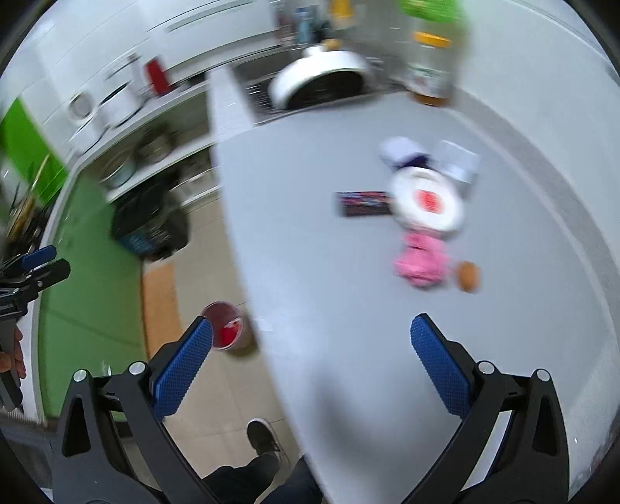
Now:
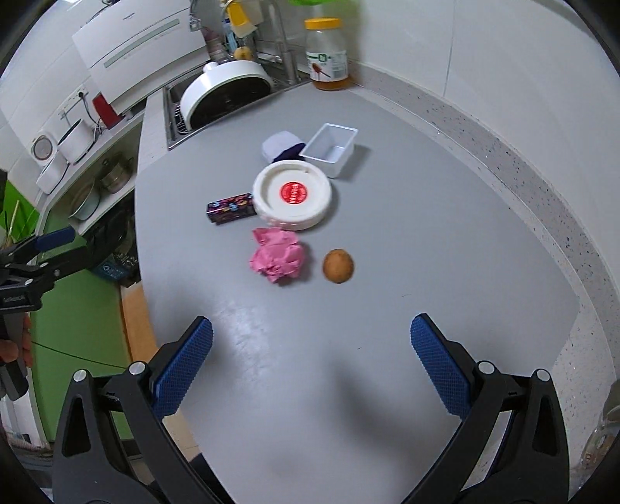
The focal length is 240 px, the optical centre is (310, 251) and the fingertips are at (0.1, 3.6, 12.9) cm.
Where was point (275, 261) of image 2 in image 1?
[433, 265]
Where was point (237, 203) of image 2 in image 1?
[371, 199]
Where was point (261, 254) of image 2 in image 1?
[415, 257]
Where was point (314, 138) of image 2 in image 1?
[435, 152]
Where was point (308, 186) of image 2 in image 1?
[441, 197]
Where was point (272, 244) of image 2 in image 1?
[427, 249]
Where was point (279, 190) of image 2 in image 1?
[417, 195]
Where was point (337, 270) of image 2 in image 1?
[471, 281]
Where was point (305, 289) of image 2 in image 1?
[445, 295]
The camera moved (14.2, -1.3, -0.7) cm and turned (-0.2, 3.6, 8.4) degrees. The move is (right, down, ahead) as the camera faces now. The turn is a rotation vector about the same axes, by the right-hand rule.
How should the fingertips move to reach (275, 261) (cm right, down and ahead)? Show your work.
Same point in image 1: (433, 265)
Lens distortion: too large to triangulate
Estimated depth ≈ 22.8 cm
Right of the camera = (x − centre x) × depth / focal length = (275 − 310) × 22.8 / 240 = -3.3 cm
Down from the camera = (y − centre y) × depth / focal length = (261 − 251) × 22.8 / 240 = 0.9 cm
From the fingertips = (right, down, depth) − fingertips = (-3.3, 0.9, 22.8) − (0.1, 3.6, 12.9) = (-3.4, -2.7, 9.9) cm
Between the fingers? no
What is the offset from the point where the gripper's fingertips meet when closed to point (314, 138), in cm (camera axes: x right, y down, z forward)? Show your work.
Same point in image 1: (435, 152)
Lens distortion: too large to triangulate
Estimated depth ≈ 30.4 cm
Right of the camera ≈ 0.5 cm
Down from the camera ≈ -15.4 cm
From the fingertips = (right, down, depth) − fingertips = (0.5, -15.4, 30.4) − (0.1, 3.6, 12.9) = (0.4, -19.0, 17.5) cm
Between the fingers? no
